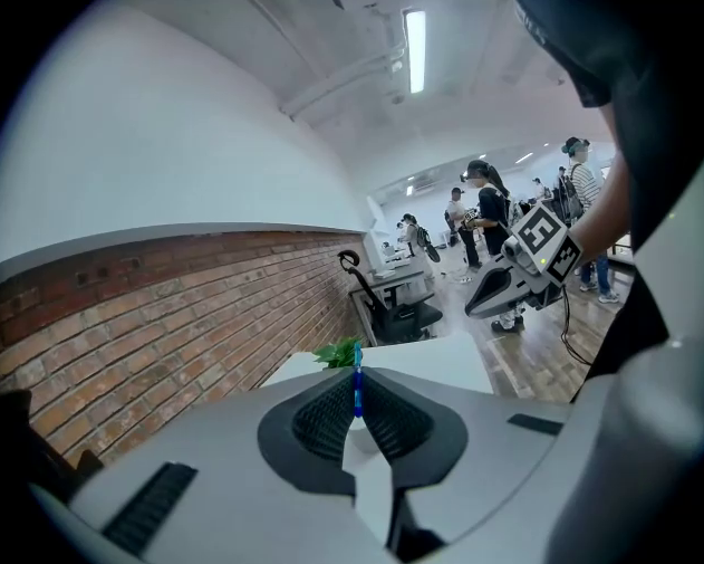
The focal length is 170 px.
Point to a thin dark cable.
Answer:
(567, 322)

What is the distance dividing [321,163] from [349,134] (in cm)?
142.3

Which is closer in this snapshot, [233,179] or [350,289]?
[233,179]

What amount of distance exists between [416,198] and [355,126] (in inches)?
126.14

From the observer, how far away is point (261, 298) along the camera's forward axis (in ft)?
2.670

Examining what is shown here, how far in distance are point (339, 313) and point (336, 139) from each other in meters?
3.043

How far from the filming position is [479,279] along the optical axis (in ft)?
0.840

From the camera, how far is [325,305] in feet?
4.449

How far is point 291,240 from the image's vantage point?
1.183 meters

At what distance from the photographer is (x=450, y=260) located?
4271 millimetres

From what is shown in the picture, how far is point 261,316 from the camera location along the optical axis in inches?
30.79

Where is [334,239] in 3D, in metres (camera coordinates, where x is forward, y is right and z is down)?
(1.916, -0.207, -0.493)

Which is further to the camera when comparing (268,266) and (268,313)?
(268,266)

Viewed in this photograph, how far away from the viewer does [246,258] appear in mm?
786

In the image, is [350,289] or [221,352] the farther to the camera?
[350,289]

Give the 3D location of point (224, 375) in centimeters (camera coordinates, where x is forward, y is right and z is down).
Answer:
(51.9, -49.9, 36.6)

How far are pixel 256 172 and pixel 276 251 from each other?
19.66 inches

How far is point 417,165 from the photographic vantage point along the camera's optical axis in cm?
258.7
